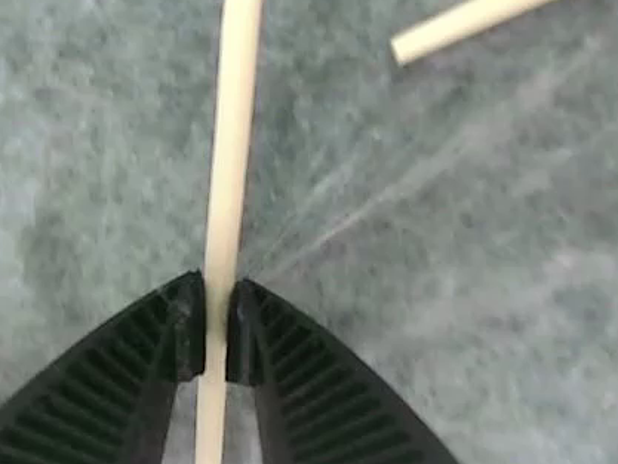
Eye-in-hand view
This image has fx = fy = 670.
Camera-to-spot at (577,138) range (centimetres)?
12.6 centimeters.

I'd like to know which is nearer the camera: the spot at (0,396) or the spot at (556,5).
The spot at (556,5).

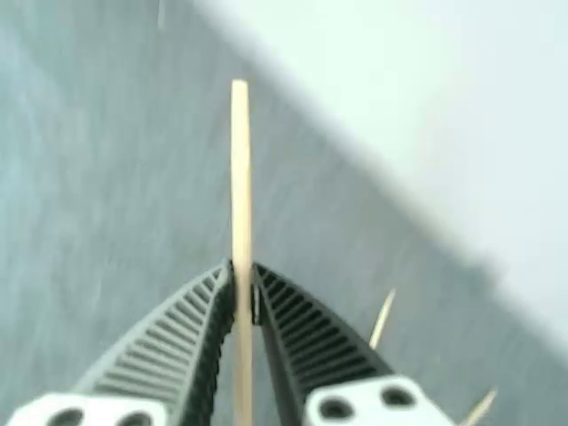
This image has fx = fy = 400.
Camera-to-spot at (498,383) range (centimetres)?
34.3 centimeters.

I'd like to know which is nearer the camera: the spot at (168,327) or the spot at (34,280).
The spot at (168,327).

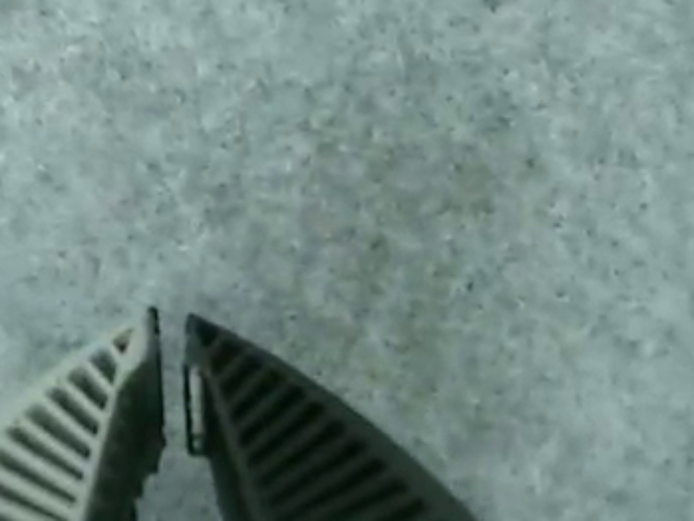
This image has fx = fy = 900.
Camera-to-spot at (50,424) range (centimetres)?
10.1 centimeters.

I'd like to know which is nearer the camera: the spot at (390,502) or the spot at (215,370).
The spot at (390,502).

